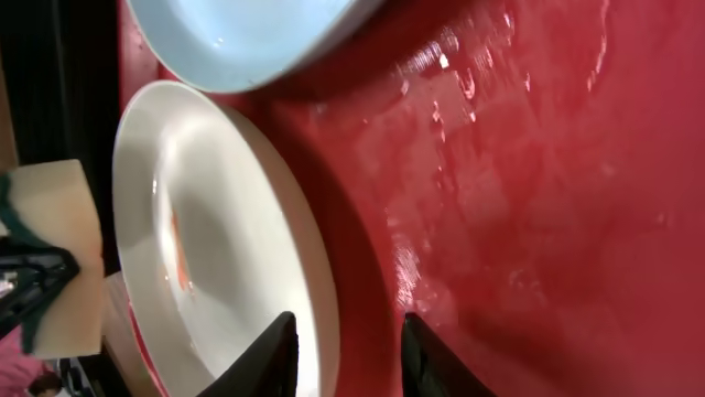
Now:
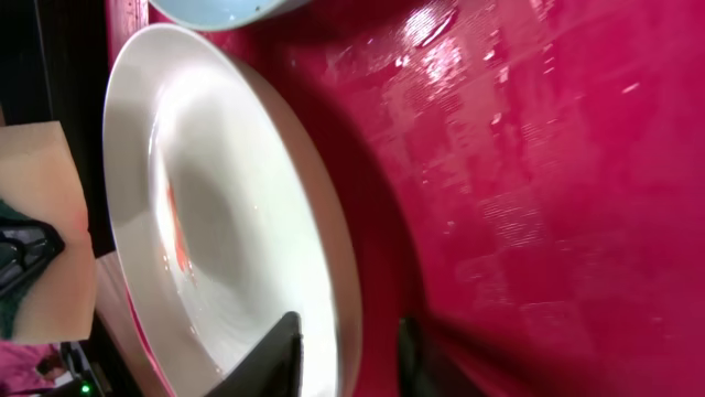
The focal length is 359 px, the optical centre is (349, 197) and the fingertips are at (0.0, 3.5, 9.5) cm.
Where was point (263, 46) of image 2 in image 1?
[258, 104]
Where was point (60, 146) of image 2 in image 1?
[80, 183]
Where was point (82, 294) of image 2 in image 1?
[93, 313]
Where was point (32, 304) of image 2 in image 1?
[50, 322]
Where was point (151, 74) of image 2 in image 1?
[158, 119]
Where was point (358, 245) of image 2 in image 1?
[336, 272]
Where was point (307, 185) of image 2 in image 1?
[289, 216]
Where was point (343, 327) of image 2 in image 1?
[322, 336]
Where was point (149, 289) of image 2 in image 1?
[151, 307]
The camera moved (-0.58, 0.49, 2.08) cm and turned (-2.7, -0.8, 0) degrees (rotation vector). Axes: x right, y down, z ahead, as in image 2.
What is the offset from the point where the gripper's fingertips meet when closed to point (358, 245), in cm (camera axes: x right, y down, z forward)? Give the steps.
Match in image 1: (336, 272)
Lens distortion: small
With the camera's turn undone = (336, 272) rotated by (2.7, 0.8, 0) degrees = (341, 254)
Parallax in x = 341 - 358 = -17 px
Pixels from centre = 341 - 349 = -8 px
Depth = (focal length * move right - pixels from centre * move ahead) / parallax = (359 * (-0.58) - (-8) * 2.08) / (-17) = (-208.22 - (-16.64)) / (-17) = -191.58 / (-17) = 11.3 cm
Right of the camera = (x - centre x) * depth / focal length = (358 - 349) * 11.3 / 359 = 0.3 cm
Down from the camera = (y - centre y) * depth / focal length = (245 - 197) * 11.3 / 359 = 1.5 cm
Offset = (right, down, depth) - fingertips = (0.3, 1.5, 11.3) - (0.0, 3.5, 9.5) = (0.3, -2.0, 1.8) cm
Between the fingers? no
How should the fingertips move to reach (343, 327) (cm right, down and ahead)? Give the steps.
Match in image 1: (322, 336)
Lens distortion: small
With the camera's turn undone = (322, 336) rotated by (2.7, 0.8, 0) degrees = (327, 317)
Parallax in x = 327 - 343 = -16 px
Pixels from centre = 327 - 349 = -22 px
Depth = (focal length * move right - pixels from centre * move ahead) / parallax = (359 * (-0.58) - (-22) * 2.08) / (-16) = (-208.22 - (-45.76)) / (-16) = -162.46 / (-16) = 10.2 cm
Right of the camera = (x - centre x) * depth / focal length = (343 - 349) * 10.2 / 359 = -0.2 cm
Down from the camera = (y - centre y) * depth / focal length = (327 - 197) * 10.2 / 359 = 3.7 cm
Offset = (right, down, depth) - fingertips = (-0.2, 3.7, 10.2) - (0.0, 3.5, 9.5) = (-0.2, 0.2, 0.7) cm
Between the fingers? yes
